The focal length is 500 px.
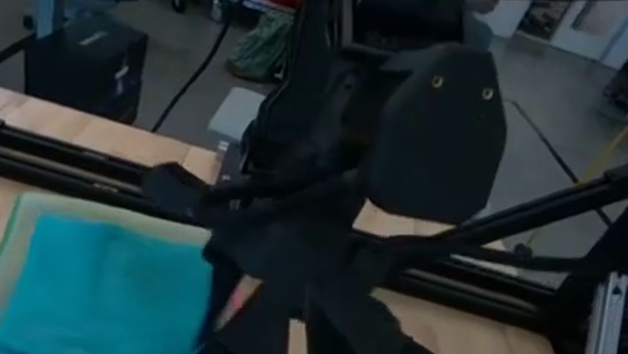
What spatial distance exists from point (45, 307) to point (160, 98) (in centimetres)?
249.2

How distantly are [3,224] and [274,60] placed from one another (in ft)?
9.277

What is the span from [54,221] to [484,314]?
18.61 inches

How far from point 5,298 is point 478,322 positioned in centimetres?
48.3

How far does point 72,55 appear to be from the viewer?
73.46 inches

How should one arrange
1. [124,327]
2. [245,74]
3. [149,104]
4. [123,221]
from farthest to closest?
1. [245,74]
2. [149,104]
3. [123,221]
4. [124,327]

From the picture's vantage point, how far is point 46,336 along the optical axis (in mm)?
276

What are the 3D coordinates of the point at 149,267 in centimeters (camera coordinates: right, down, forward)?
(-12.3, 6.7, 35.4)

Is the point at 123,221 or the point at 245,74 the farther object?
the point at 245,74

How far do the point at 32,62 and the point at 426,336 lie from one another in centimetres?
187.3

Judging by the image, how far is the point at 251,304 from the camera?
8.8cm

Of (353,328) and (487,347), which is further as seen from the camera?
(487,347)

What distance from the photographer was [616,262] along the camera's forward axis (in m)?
0.542

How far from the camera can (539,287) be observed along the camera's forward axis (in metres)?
0.626

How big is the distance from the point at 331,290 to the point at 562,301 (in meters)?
0.570

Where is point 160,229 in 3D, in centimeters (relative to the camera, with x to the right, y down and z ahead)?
(-13.1, 4.4, 40.7)

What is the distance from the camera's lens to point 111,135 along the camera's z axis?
63.8 centimetres

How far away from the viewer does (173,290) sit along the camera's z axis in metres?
0.346

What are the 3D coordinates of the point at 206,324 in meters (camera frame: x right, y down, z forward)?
(-0.074, 0.100, 0.325)

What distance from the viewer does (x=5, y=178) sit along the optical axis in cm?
49.8

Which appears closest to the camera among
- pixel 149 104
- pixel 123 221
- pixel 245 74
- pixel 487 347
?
pixel 123 221

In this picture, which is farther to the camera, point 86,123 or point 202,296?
point 86,123

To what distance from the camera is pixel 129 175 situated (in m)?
0.550
